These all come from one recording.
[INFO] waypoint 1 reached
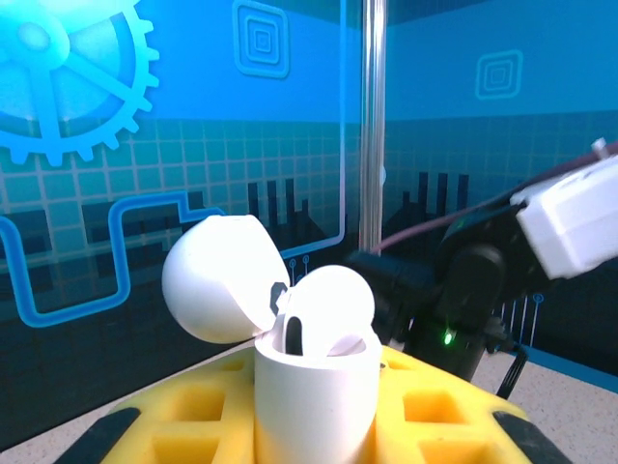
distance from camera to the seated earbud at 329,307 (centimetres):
6.2
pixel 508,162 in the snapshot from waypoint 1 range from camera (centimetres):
66.1
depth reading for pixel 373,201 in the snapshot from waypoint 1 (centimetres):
86.4
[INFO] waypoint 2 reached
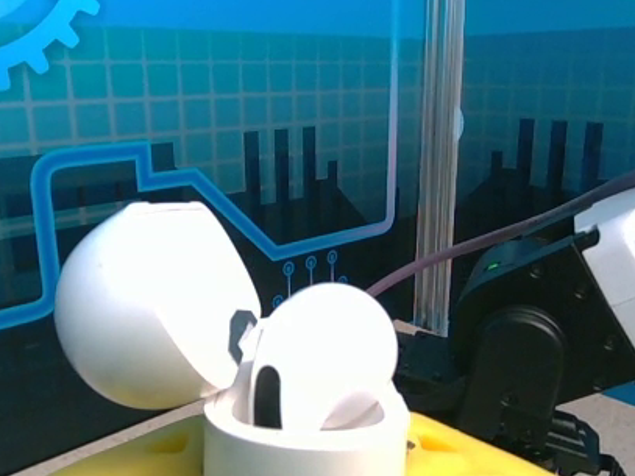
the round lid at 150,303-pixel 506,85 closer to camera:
round lid at 150,303
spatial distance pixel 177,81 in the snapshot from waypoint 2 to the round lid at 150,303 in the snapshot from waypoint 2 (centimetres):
58.9
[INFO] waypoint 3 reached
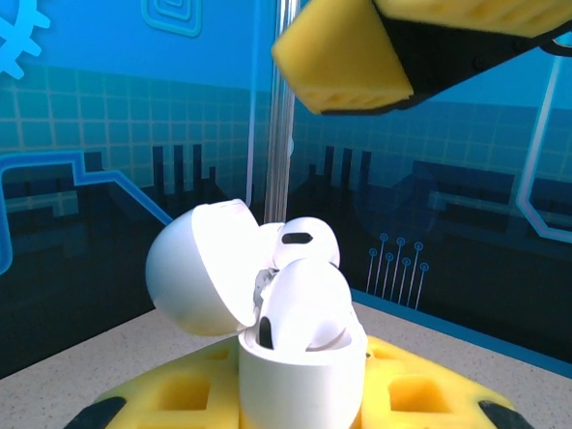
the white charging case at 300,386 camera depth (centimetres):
5.9
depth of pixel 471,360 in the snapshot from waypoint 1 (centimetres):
26.9
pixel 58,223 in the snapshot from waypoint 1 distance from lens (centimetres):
47.5
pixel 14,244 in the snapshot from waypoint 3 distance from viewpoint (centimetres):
48.9
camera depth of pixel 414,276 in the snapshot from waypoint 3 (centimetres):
75.4
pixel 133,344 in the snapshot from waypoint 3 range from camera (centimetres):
59.0
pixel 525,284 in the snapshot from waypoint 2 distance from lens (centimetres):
23.8
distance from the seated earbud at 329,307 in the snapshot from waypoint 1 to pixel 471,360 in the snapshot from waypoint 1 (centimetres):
24.9
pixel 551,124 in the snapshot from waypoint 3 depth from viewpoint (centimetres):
58.0
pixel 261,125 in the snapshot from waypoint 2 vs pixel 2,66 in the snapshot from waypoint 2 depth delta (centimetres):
19.1
